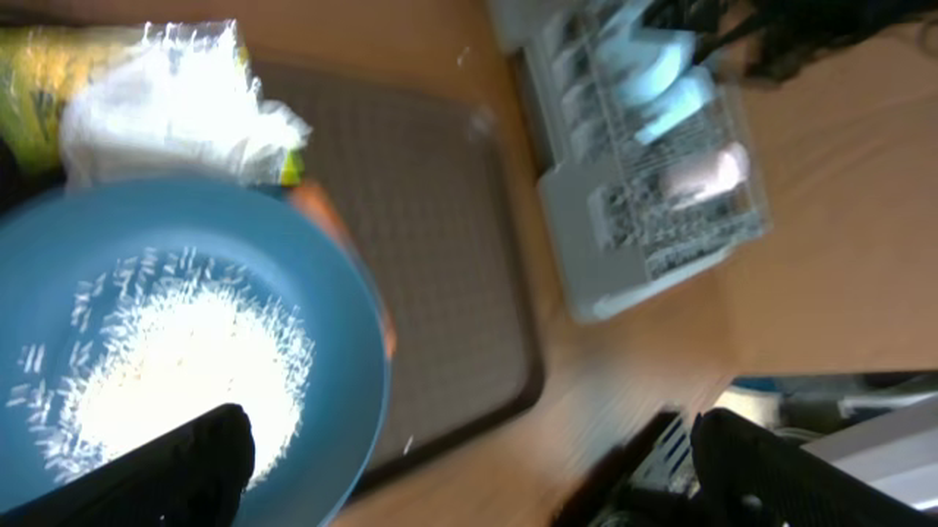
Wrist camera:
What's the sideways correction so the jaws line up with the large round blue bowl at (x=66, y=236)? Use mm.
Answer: Looks like 182 millimetres to the left.
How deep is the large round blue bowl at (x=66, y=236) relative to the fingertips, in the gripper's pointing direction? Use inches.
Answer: Looks like 4.9 inches.
